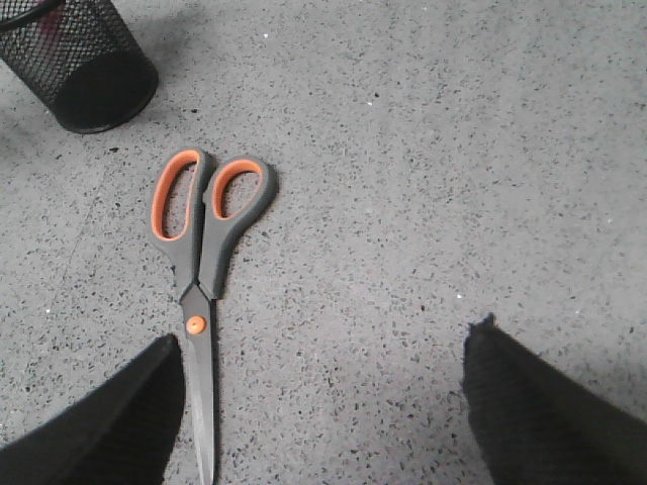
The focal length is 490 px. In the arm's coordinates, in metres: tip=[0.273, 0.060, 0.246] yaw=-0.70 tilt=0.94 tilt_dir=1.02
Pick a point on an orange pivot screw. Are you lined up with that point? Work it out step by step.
Orange pivot screw: pixel (196, 323)
Spot straight below the gripper: (392, 451)
Error right in the image ≈ -0.097 m
Error up in the image ≈ 0.066 m
Image right, in the arm's axes = (cos(yaw), sin(yaw)) = (cos(-0.70), sin(-0.70)) = (0.765, -0.644)
Image up, in the arm's axes = (-sin(yaw), cos(yaw)) = (0.644, 0.765)
Move = error right * image right + error up * image up = -0.097 * (0.765, -0.644) + 0.066 * (0.644, 0.765) = (-0.032, 0.113) m
New position = tip + move = (0.273, 0.060) + (-0.032, 0.113) = (0.241, 0.173) m
Length of the move = sqrt((-0.032)^2 + 0.113^2) = 0.117 m
Lined up (within 0.02 m)? 0.117 >= 0.02, so no
